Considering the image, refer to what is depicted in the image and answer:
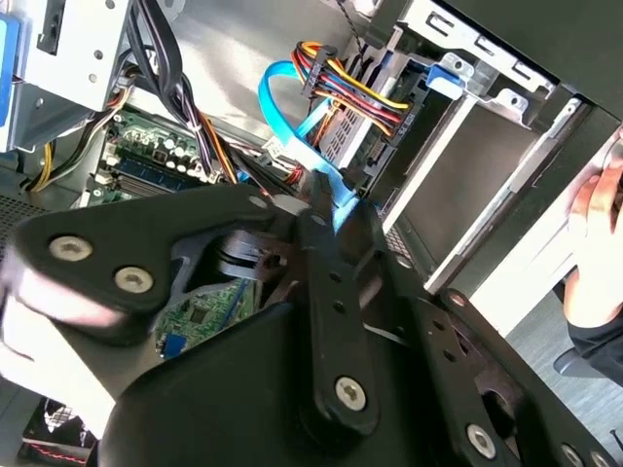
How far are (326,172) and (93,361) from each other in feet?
0.38

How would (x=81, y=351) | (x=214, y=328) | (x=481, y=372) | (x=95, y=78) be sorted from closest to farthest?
(x=81, y=351) < (x=481, y=372) < (x=95, y=78) < (x=214, y=328)

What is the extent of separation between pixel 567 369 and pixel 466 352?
0.81 meters

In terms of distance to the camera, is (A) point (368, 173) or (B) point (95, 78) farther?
(A) point (368, 173)

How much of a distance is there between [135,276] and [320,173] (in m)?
0.10

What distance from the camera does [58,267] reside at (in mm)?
63

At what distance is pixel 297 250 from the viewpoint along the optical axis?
0.11m

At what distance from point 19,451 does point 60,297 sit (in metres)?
0.33

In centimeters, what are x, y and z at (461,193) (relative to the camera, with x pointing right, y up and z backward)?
(10.5, 2.6, -26.7)

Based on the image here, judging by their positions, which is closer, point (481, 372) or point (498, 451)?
point (498, 451)

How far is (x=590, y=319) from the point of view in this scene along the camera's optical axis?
1.826 ft

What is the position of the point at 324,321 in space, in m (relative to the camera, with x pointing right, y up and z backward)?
(0.003, -0.018, -0.077)

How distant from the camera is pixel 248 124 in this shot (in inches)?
13.33

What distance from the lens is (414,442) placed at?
0.225 feet

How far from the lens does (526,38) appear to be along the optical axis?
0.16 meters

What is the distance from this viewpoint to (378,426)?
6.8 centimetres

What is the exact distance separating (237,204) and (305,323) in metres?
0.04

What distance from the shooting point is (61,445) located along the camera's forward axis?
29.8cm

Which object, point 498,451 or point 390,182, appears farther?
point 390,182

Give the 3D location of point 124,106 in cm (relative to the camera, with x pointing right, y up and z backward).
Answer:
(-15.2, 10.2, -31.3)

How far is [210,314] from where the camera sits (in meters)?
0.42

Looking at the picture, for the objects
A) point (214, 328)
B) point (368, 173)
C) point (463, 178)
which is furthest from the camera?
point (214, 328)

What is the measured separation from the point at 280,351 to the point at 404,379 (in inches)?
1.09
